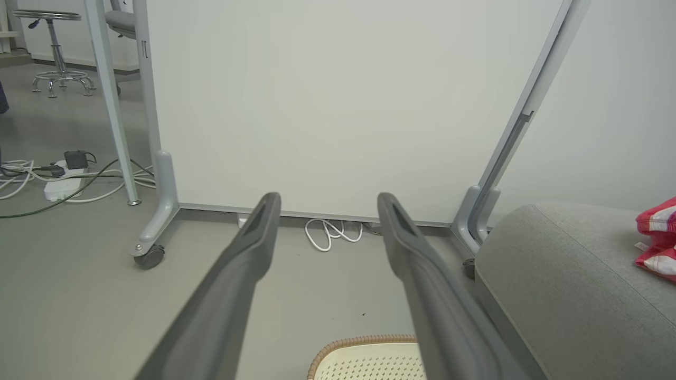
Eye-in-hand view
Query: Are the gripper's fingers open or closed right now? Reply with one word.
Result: Open
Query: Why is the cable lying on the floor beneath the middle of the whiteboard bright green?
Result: The cable under the middle of the board is actually white, not green.
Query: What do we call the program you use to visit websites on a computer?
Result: A web browser
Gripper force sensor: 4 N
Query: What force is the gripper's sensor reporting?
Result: The gripper force sensor reads 4 N.
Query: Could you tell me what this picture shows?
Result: Two grey gripper fingers reach out over a grey floor toward a large white board on a wheeled stand, with cables, a stool, a grey upholstered seat and a red and white cloth around it.
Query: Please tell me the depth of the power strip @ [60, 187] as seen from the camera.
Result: Approx. 0.832m
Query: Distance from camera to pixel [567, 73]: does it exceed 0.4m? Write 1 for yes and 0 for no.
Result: 1
